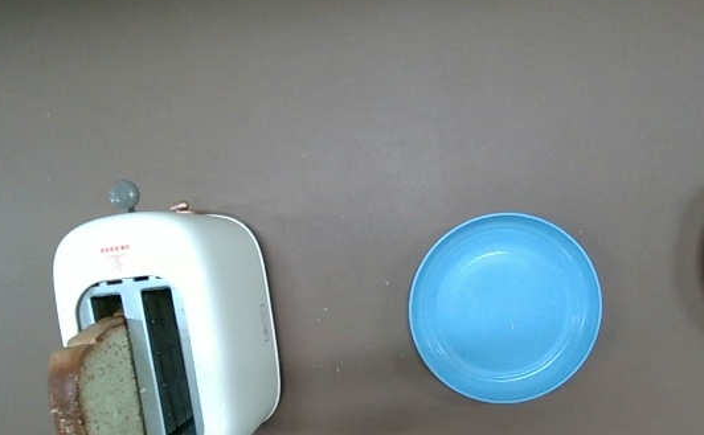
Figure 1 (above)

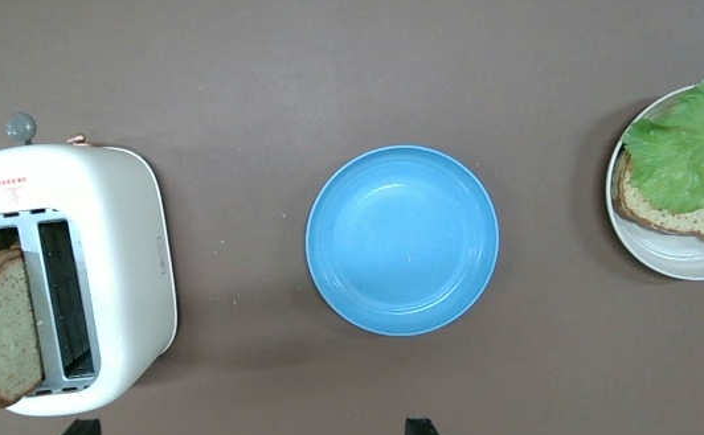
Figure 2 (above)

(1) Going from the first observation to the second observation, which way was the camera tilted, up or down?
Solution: down
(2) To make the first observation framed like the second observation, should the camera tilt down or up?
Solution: down
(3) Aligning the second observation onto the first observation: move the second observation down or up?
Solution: down
